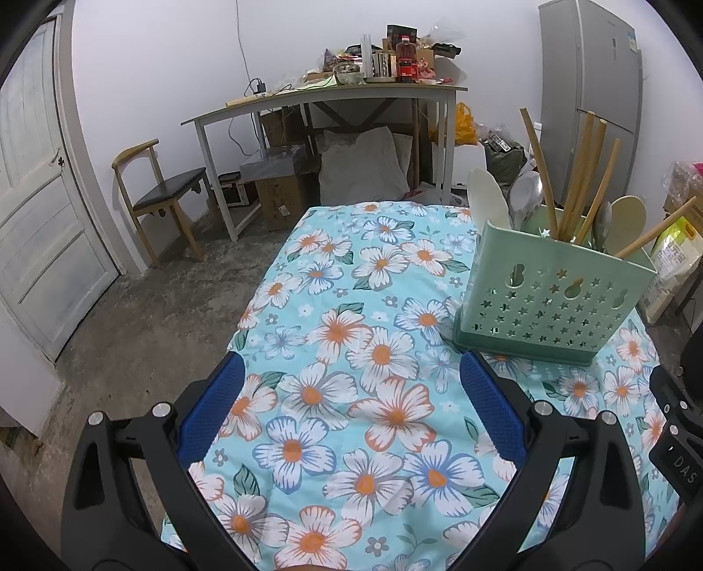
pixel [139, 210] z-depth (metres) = 1.048
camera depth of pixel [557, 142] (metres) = 1.315
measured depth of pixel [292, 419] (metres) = 0.204
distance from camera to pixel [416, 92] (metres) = 0.734
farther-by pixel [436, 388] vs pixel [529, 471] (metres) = 0.177
